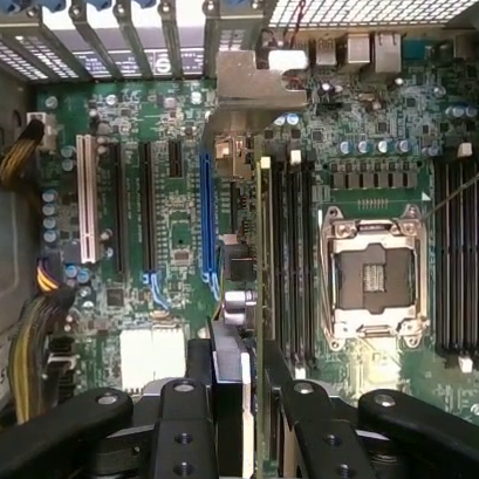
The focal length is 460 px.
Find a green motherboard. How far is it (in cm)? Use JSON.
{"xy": [370, 137], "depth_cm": 31.9}
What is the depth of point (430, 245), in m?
0.325
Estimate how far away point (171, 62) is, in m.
0.282
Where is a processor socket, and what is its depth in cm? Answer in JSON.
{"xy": [373, 259], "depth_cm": 32.1}
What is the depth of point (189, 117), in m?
0.318
